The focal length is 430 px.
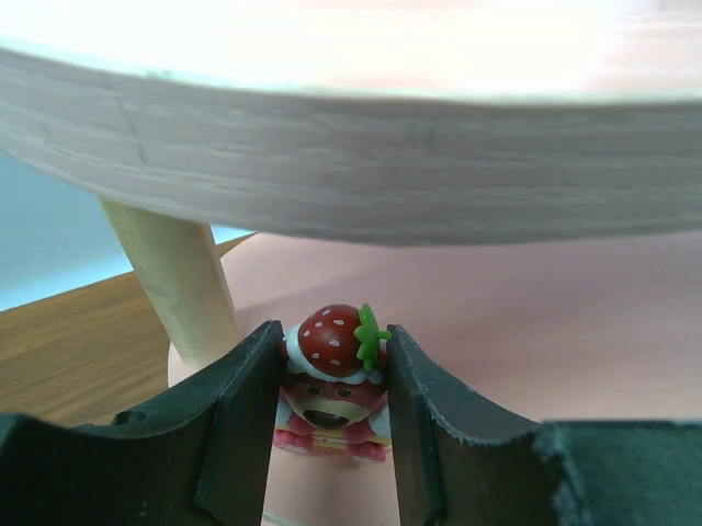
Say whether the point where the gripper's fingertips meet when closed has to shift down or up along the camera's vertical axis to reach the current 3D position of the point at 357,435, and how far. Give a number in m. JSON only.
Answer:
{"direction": "down", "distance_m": 0.032}

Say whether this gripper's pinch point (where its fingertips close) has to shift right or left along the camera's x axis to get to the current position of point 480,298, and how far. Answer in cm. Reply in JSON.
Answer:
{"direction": "right", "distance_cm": 7.4}

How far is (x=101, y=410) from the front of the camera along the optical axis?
14.82 inches

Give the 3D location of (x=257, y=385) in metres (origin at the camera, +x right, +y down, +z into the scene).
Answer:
(-0.021, 0.025, 0.091)

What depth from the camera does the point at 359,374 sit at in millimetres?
121

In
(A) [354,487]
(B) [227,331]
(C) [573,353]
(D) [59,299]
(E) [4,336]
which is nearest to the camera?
(A) [354,487]

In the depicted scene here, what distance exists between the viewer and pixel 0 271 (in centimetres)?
43.3

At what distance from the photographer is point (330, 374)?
0.12 metres

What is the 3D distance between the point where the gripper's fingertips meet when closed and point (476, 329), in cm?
9.5

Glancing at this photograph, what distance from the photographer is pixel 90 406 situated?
0.38m

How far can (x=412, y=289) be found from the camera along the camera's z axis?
230 mm

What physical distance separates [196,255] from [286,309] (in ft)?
0.25

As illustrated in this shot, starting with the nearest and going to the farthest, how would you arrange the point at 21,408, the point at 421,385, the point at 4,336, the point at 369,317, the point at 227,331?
1. the point at 421,385
2. the point at 369,317
3. the point at 227,331
4. the point at 21,408
5. the point at 4,336

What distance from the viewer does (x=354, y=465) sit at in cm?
16.9

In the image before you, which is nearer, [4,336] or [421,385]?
[421,385]

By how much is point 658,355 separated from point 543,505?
0.739 feet

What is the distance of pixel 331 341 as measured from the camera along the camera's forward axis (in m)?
0.12

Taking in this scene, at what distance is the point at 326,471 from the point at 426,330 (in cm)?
8.2

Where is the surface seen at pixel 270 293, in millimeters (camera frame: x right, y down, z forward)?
(-46, 14, 225)

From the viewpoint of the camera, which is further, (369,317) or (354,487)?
(354,487)

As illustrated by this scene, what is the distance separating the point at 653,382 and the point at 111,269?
51.1 cm

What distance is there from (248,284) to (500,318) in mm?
133

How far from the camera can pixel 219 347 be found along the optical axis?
7.45 inches

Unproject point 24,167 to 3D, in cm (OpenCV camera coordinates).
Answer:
(-30.1, -9.0, 38.1)

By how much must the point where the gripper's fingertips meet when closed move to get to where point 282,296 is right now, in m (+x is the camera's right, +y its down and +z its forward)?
(-0.031, -0.009, 0.076)

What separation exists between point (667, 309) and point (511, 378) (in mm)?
104

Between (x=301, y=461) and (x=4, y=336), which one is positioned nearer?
(x=301, y=461)
